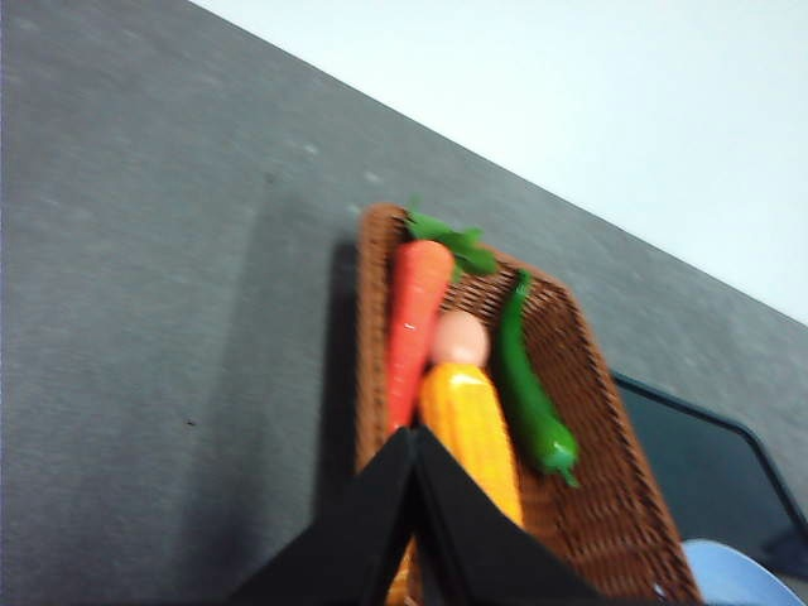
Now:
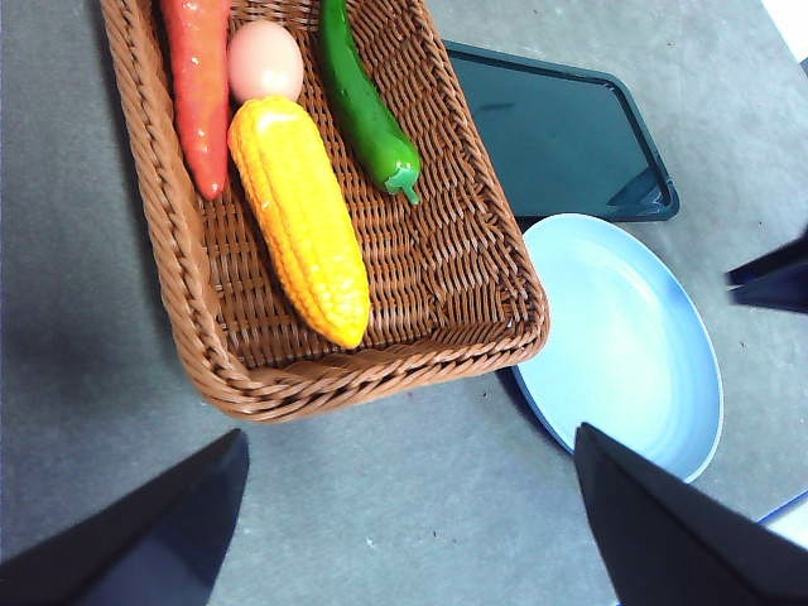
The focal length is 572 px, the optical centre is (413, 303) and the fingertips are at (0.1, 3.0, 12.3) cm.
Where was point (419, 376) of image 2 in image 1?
out of view
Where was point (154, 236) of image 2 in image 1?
[361, 446]
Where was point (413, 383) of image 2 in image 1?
out of view
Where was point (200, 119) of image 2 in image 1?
[401, 369]
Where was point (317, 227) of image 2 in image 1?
[489, 478]
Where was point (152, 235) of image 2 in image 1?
[359, 444]
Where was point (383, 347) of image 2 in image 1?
out of view
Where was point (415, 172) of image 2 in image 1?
[573, 456]
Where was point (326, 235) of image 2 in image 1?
[496, 487]
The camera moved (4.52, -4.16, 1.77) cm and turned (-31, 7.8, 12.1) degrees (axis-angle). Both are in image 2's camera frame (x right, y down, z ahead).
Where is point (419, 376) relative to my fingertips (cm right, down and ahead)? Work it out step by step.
In image 1: out of view, so can't triangulate
Estimated depth ≈ 26.3 cm
Right of the camera = (x - centre x) · depth / focal length = (419 - 413) · 26.3 / 572 = 0.3 cm
Down from the camera = (y - centre y) · depth / focal length = (376 - 303) · 26.3 / 572 = 3.4 cm
Offset = (right, down, depth) - fingertips = (0.3, 3.4, 26.3) - (0.1, 3.0, 12.3) = (0.2, 0.4, 14.0) cm
Is that point where the fingertips would close? no
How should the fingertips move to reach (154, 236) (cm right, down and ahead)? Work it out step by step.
In image 1: (361, 446)
Lens distortion: small
Corrected for the turn = (361, 446) rotated by (31, -7.8, -12.1) degrees = (277, 147)
Parallax in x = 277 - 154 = 123 px
Pixels from centre = 277 - 413 = -136 px
Depth = (focal length · move right - pixels from centre · move ahead) / parallax = (572 · 4.52 - (-136) · 1.77) / 123 = (2585.44 - (-240.72)) / 123 = 2826.16 / 123 = 23.0 cm
Right of the camera = (x - centre x) · depth / focal length = (154 - 413) · 23.0 / 572 = -10.4 cm
Down from the camera = (y - centre y) · depth / focal length = (236 - 303) · 23.0 / 572 = -2.7 cm
Offset = (right, down, depth) - fingertips = (-10.4, -2.7, 23.0) - (0.1, 3.0, 12.3) = (-10.5, -5.7, 10.7) cm
Is that point where the fingertips would close? no
